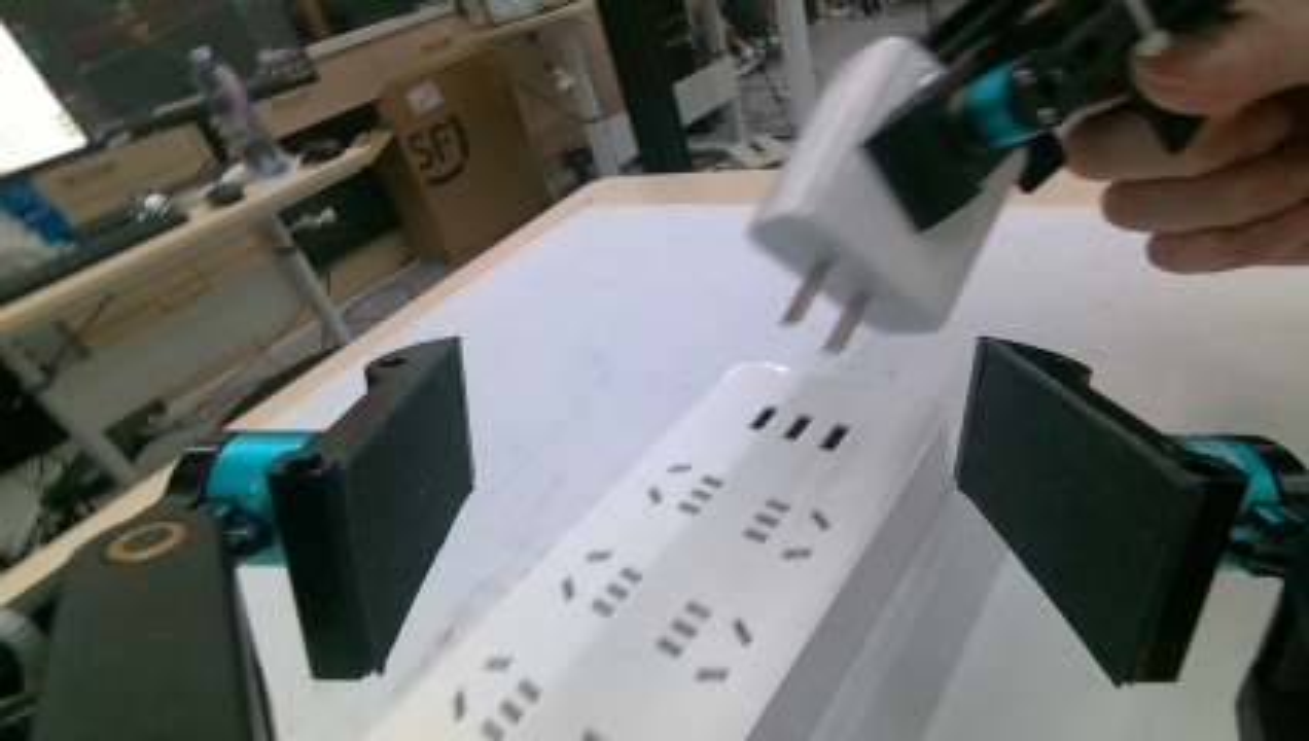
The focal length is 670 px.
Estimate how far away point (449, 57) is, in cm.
243.2
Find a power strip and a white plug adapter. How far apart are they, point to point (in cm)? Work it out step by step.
Power strip: pixel (680, 631), depth ≈ 17.7 cm
White plug adapter: pixel (835, 226), depth ≈ 13.5 cm
Gap across the image ≈ 10.2 cm
Depth gap = 17.7 - 13.5 = 4.2 cm
Total distance = sqrt(gap across the image^2 + depth gap^2) = sqrt(10.2^2 + 4.2^2) = 11.0 cm
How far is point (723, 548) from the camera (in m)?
0.20
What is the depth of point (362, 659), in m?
0.07
